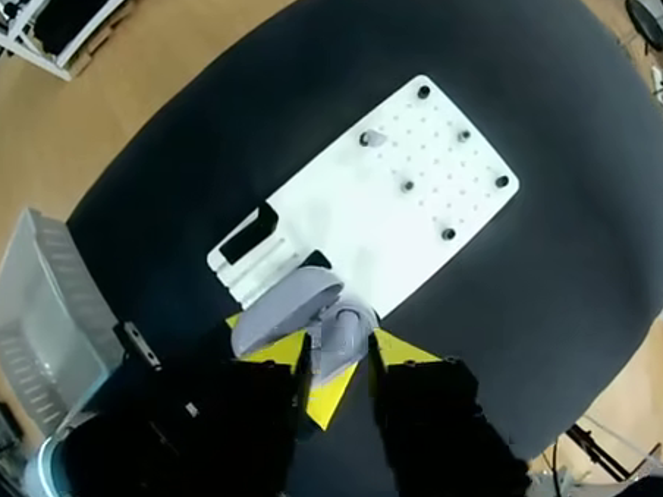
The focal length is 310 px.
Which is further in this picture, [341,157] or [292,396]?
[341,157]

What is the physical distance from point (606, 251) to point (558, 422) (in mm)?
242

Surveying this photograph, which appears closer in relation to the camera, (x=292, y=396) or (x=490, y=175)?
(x=292, y=396)

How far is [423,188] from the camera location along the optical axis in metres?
0.285

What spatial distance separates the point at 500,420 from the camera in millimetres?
297

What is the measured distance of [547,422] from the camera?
0.292 metres

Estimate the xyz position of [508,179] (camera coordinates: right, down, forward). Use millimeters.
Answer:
(177, -67, 270)

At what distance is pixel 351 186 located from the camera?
290 millimetres

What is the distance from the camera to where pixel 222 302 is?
310mm

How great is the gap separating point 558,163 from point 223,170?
0.374 metres

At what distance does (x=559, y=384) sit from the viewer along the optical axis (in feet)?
0.948

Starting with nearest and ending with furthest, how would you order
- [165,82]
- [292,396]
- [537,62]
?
1. [292,396]
2. [537,62]
3. [165,82]

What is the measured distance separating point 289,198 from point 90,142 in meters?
1.468

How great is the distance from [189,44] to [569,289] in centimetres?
152.9

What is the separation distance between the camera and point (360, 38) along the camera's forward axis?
287 millimetres

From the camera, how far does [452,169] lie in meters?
0.282

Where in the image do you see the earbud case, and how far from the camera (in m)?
(302, 313), 0.106 m

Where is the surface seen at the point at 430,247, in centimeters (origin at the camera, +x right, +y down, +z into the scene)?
(9.4, -0.1, 28.7)
